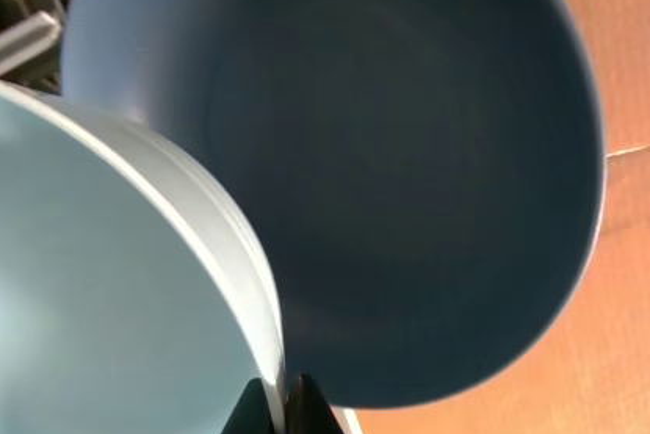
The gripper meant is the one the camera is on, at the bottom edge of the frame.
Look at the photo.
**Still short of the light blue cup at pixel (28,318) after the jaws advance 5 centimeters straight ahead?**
no

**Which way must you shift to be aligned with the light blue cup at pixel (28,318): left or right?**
For the light blue cup at pixel (28,318), it's left.

